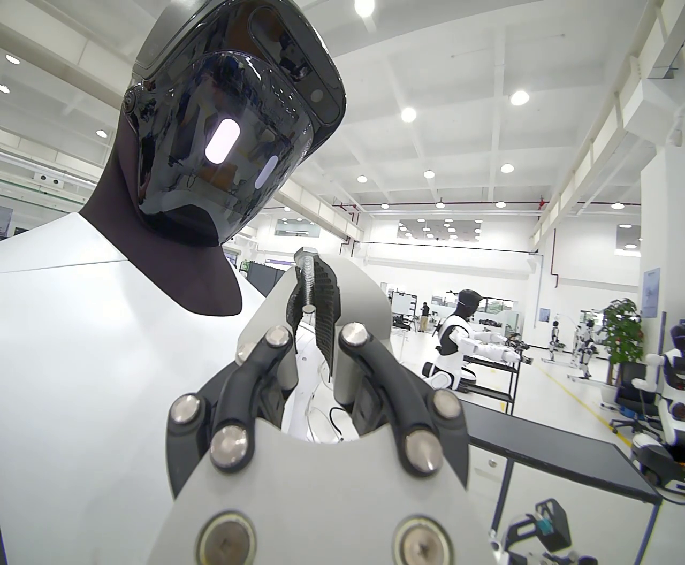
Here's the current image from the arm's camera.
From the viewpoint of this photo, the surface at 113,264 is 0.6 feet away.
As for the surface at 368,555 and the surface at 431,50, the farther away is the surface at 431,50.
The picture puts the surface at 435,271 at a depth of 22.9 feet.
